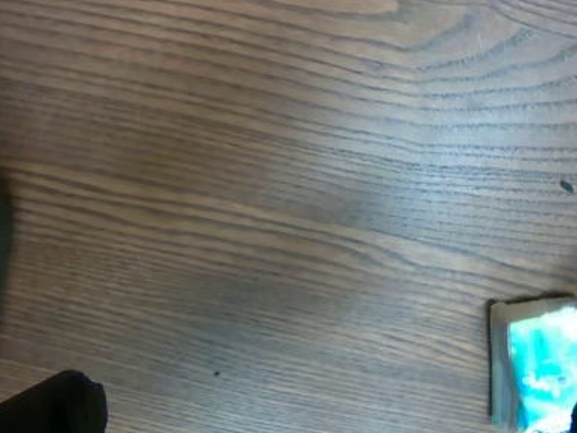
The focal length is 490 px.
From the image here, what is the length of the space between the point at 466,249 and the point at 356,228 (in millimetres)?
62

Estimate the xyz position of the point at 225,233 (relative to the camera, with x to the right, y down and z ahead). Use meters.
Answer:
(-0.033, 0.009, 0.270)

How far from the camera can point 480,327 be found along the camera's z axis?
0.876ft

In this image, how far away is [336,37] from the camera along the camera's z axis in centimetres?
25.4

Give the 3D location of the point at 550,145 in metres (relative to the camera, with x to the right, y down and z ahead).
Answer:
(0.141, -0.038, 0.252)

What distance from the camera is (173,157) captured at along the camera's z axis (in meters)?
0.267

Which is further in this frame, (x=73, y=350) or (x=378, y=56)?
(x=73, y=350)

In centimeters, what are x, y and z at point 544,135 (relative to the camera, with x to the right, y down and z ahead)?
(13.7, -4.3, 25.2)

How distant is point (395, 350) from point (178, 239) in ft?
0.442

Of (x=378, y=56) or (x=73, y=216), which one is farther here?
(x=73, y=216)

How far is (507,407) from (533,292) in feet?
0.211

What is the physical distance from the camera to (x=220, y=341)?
0.913 feet

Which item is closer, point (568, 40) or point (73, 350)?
point (568, 40)

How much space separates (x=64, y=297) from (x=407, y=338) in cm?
19.1

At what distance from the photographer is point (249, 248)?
27.1 cm

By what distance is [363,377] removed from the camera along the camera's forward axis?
0.275 meters

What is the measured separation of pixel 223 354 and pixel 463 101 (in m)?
0.190

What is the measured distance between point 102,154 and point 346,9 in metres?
0.148

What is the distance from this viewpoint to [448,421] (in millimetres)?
275

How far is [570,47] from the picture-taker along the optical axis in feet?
0.807

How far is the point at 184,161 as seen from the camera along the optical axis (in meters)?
0.267
